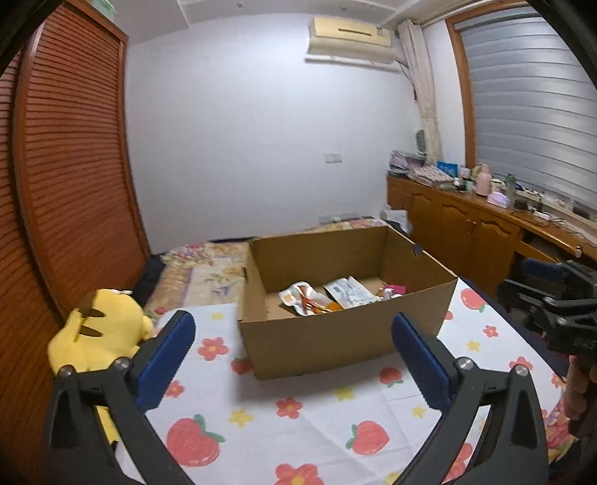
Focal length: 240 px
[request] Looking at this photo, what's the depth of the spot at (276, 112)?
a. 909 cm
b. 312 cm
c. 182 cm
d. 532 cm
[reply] c
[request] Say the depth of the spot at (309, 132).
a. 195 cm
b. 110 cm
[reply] a
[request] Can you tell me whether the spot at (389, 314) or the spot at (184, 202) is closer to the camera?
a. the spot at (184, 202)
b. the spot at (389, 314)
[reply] b
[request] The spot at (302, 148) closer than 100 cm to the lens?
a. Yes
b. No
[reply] b
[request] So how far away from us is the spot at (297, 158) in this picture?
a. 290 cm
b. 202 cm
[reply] b
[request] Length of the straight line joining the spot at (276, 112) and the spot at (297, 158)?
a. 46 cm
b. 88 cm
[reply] a
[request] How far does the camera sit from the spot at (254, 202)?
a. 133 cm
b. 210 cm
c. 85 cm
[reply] b
